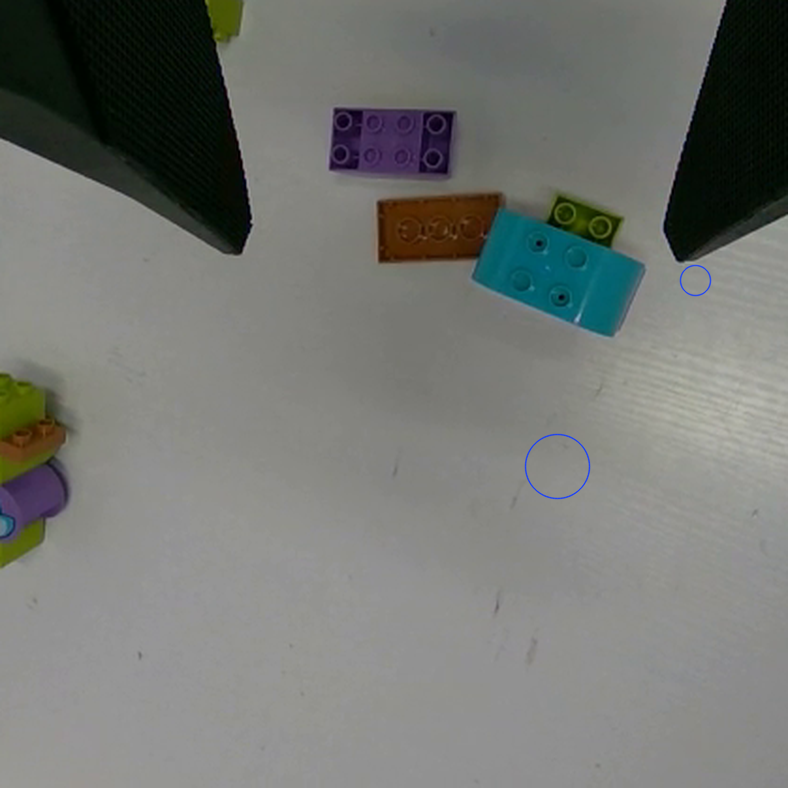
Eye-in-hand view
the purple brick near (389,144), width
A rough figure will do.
32 mm.
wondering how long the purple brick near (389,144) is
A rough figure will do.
62 mm.
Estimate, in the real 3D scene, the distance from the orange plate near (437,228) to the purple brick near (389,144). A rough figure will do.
47 mm.
